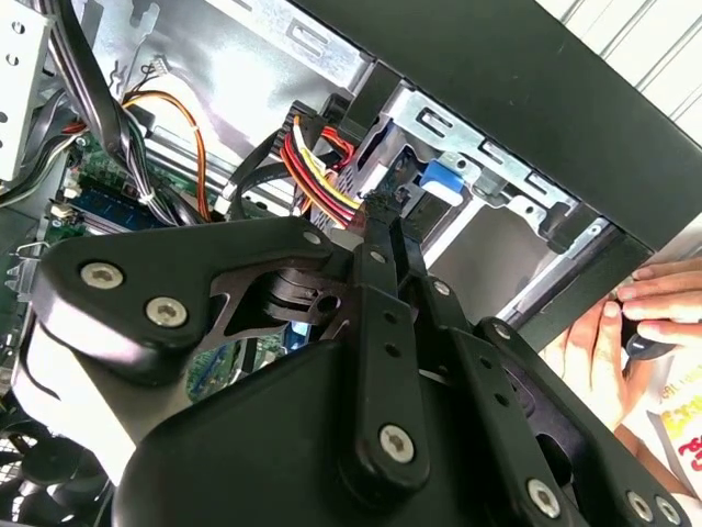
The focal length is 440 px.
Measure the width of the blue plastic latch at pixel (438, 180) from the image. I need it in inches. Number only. 0.6
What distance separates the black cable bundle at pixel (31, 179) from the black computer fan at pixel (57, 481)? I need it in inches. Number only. 8.8
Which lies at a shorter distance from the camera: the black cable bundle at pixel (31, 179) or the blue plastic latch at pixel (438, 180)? blue plastic latch
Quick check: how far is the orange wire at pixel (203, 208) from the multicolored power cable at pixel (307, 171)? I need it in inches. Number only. 5.3
